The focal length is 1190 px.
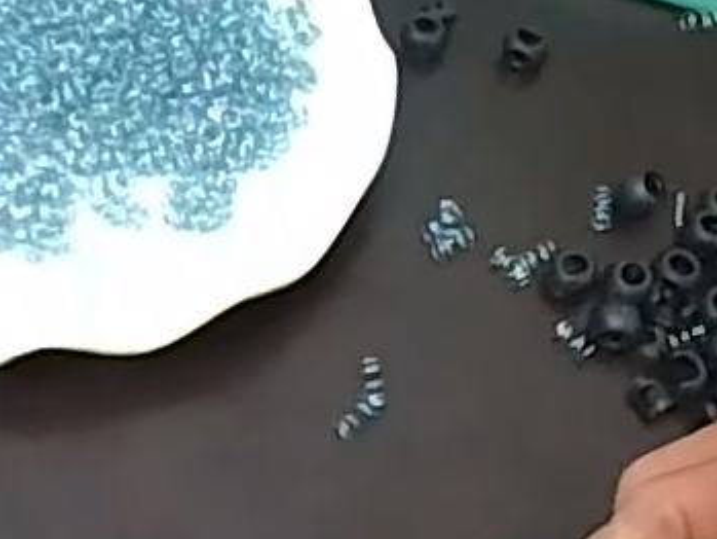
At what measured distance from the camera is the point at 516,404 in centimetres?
34.6

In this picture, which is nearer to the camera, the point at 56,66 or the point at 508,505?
the point at 508,505

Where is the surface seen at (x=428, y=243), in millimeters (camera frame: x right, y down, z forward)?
(22, -8, 368)

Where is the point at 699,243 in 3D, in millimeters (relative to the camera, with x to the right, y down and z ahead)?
(107, -8, 370)

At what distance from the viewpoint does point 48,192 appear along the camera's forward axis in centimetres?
35.5

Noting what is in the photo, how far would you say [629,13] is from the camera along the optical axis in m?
0.430

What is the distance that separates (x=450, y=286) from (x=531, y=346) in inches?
1.18

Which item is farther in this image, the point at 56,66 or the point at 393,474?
the point at 56,66

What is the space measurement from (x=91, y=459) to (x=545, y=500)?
12.2 centimetres

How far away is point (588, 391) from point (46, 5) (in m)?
0.206

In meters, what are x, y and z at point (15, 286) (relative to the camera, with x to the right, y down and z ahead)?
(-0.094, 0.004, 0.335)

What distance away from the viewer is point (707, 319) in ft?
1.174

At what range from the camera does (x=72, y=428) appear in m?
0.328

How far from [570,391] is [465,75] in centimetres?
12.6

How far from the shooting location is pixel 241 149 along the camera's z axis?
0.366 meters

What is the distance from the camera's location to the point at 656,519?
0.808ft

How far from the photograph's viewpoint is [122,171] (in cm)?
36.2

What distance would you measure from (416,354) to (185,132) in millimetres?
98

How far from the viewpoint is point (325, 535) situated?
32.4 centimetres
